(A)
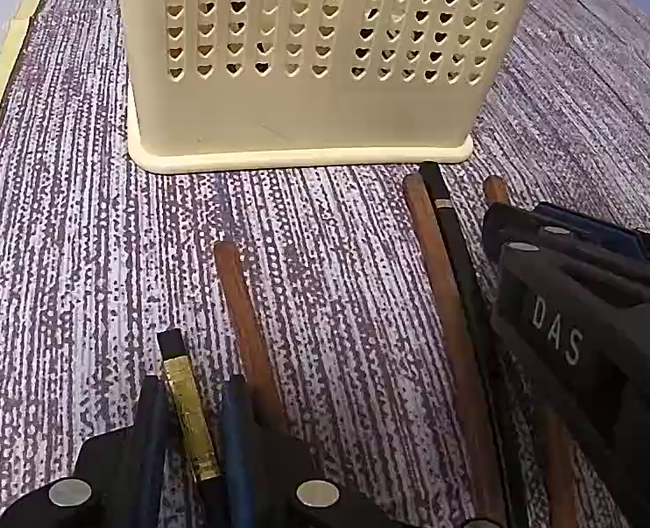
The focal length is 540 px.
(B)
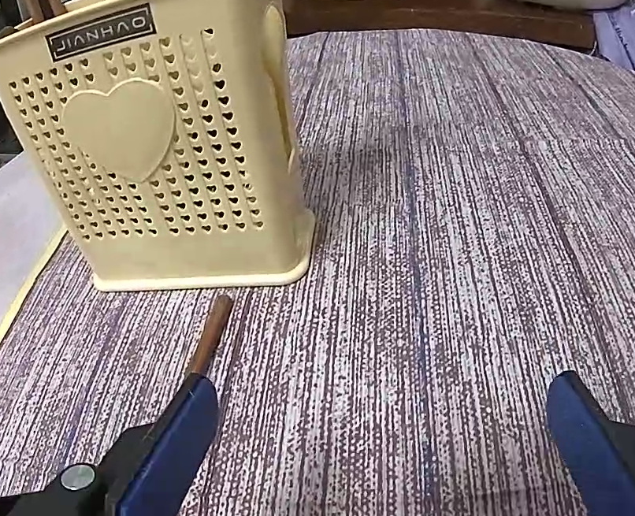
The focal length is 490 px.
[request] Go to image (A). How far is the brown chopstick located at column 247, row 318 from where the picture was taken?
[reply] 14.5 centimetres.
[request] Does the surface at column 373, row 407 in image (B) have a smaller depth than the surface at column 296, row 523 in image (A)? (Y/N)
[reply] N.
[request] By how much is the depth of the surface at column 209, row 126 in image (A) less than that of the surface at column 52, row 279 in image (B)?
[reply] 12.0 centimetres.
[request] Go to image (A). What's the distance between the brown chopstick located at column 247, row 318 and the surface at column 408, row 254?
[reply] 5.7 centimetres.
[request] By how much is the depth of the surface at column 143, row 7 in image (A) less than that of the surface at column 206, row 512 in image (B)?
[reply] 3.7 centimetres.
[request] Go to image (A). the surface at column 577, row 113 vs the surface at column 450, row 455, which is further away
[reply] The surface at column 577, row 113.
